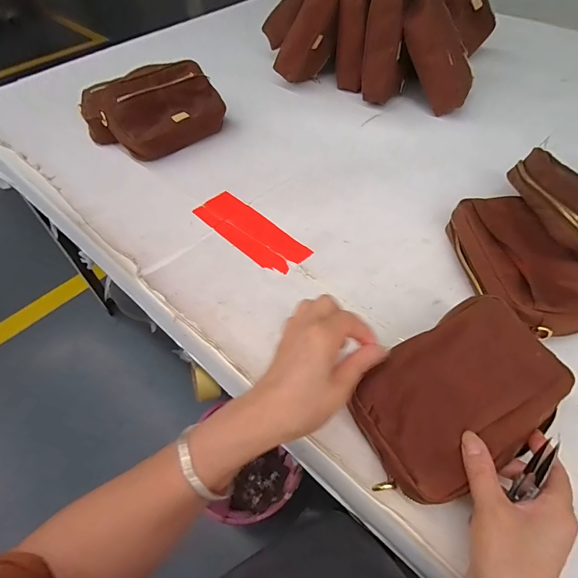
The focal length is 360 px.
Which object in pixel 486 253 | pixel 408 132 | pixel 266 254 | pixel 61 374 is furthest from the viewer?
pixel 61 374

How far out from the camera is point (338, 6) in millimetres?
711

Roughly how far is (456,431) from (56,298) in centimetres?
150.6

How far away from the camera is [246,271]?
485 mm

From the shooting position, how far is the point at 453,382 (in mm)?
323

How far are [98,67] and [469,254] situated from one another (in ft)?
3.864

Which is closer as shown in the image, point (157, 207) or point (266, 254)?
point (266, 254)

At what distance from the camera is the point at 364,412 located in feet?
1.042

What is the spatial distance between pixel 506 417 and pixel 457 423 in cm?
4.4

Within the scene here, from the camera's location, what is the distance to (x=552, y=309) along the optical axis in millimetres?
383

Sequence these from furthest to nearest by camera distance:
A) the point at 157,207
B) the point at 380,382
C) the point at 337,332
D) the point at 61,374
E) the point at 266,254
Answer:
the point at 61,374, the point at 157,207, the point at 266,254, the point at 380,382, the point at 337,332

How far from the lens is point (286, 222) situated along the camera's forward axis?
54.3cm

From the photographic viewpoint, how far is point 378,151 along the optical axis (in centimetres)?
65.8

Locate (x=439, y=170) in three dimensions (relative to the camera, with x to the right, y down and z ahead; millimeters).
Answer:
(255, -201, 614)

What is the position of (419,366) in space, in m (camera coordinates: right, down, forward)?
(0.119, 0.070, 0.329)

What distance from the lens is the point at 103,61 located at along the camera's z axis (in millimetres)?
1093

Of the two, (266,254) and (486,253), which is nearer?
(486,253)

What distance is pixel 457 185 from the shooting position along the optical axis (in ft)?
1.915

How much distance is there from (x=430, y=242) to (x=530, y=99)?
0.684 m

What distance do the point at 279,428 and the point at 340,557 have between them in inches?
12.95

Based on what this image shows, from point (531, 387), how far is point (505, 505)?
0.352ft

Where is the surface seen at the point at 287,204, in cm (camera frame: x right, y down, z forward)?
(-0.2, -13.2, 56.5)

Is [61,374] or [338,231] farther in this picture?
[61,374]
